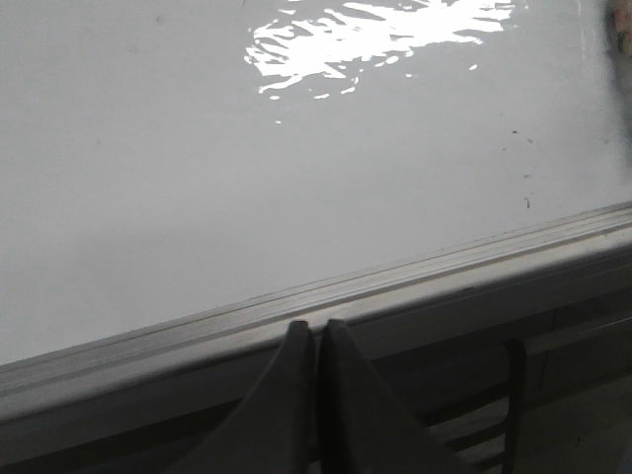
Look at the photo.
I'd like the distance from the camera to the surface at <573, 139>. Report lengths in metres. Round it. Answer in JSON.
Answer: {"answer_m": 0.21}
I'd like the distance from the camera to the surface at <285, 269>. Report lengths in metres. Round it. Answer in JSON.
Answer: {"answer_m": 0.19}
I'd like the distance from the camera to the surface at <275, 223>. Report lengths in metres. Round it. Answer in JSON.
Answer: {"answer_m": 0.20}
